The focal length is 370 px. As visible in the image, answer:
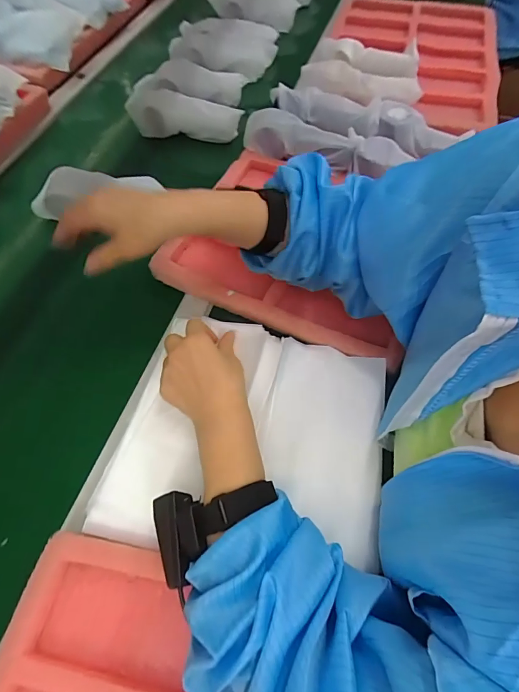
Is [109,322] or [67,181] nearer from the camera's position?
[67,181]

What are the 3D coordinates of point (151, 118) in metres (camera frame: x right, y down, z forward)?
(-0.183, -0.388, 0.633)

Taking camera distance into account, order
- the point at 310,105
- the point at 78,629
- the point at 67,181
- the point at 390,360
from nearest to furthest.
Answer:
1. the point at 78,629
2. the point at 390,360
3. the point at 67,181
4. the point at 310,105

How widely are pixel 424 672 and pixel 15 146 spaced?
0.83 m

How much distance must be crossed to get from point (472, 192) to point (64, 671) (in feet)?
1.51

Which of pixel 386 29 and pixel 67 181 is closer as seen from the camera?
pixel 67 181

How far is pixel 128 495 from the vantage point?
1.158 ft

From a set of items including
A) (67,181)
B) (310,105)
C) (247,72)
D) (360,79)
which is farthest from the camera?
(247,72)

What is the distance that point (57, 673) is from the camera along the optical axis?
0.28 metres

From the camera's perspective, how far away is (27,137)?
2.083 feet

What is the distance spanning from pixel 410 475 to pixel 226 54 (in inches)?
32.81

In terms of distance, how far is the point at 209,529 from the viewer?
0.29m

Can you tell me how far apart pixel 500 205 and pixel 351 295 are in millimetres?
184

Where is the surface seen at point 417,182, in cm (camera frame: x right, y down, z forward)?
(13.5, -14.0, 31.6)

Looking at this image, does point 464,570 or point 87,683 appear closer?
point 464,570

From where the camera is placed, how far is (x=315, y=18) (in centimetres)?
96.1

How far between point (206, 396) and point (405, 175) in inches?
10.60

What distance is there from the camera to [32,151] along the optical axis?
64.3 centimetres

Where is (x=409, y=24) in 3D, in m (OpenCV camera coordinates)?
(0.330, -0.708, 0.815)

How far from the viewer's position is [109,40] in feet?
2.65

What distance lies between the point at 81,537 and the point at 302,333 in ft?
0.97

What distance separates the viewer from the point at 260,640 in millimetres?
224

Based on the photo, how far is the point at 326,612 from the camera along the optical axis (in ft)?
0.80
